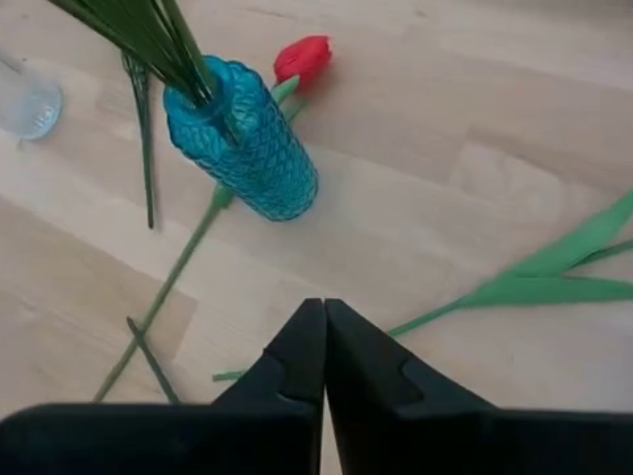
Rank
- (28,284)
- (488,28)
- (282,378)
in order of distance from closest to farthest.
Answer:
(282,378) → (488,28) → (28,284)

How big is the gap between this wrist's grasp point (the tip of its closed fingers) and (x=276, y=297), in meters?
0.188

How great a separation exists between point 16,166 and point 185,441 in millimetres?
442

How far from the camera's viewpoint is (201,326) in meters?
0.300

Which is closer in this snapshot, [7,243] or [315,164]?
[315,164]

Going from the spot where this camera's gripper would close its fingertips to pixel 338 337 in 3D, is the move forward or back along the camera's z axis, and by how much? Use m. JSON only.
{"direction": "back", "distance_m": 0.026}

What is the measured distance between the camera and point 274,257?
0.300 metres

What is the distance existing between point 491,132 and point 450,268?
9.4 centimetres

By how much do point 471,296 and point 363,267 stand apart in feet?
0.224

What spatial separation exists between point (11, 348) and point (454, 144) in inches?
14.97

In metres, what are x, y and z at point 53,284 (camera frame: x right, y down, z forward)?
(-0.219, 0.039, 0.336)

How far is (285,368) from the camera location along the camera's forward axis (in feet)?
0.219

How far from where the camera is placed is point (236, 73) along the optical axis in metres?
0.195

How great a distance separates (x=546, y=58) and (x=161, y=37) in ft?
0.830

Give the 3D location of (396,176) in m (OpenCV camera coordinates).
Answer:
(0.054, -0.042, 0.294)

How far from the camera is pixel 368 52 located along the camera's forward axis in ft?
1.049

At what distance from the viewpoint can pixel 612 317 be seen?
0.820 ft

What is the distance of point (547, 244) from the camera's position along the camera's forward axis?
0.264 m

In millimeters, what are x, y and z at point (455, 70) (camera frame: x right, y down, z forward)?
(96, -116, 302)

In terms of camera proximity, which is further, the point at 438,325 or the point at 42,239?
the point at 42,239

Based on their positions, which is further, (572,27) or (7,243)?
(7,243)

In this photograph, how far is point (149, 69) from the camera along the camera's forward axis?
0.534ft

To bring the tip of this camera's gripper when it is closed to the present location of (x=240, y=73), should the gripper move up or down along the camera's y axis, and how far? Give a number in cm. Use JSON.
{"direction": "up", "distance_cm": 9.6}

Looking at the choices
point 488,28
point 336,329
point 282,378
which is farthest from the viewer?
point 488,28

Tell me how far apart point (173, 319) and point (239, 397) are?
26.9 centimetres

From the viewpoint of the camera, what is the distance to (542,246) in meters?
0.265

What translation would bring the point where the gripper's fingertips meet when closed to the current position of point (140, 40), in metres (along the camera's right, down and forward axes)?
(-0.066, -0.090, 0.039)
